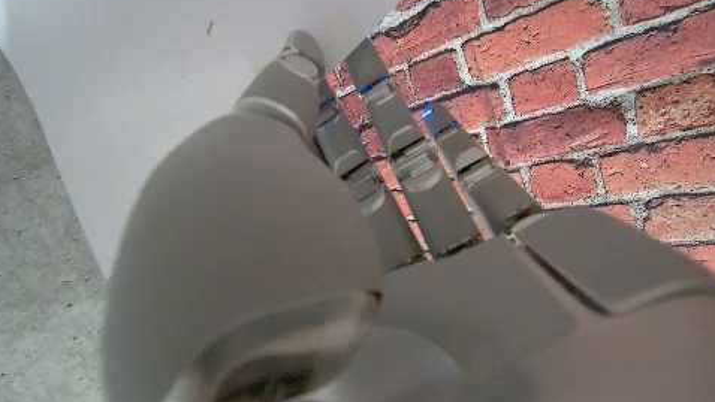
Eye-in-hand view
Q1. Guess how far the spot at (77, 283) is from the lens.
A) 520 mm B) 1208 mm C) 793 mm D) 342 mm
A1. C

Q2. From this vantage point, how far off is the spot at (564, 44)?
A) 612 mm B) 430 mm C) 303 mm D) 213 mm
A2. B

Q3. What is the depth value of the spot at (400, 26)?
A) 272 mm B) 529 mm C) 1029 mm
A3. B

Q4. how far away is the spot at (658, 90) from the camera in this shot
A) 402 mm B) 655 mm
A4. A

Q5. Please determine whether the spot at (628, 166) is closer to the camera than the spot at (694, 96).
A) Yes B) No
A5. B

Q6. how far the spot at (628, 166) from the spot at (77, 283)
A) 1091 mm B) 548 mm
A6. A

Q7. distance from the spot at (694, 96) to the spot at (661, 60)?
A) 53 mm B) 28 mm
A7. A

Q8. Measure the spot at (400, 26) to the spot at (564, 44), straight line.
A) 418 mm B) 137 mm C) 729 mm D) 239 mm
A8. D

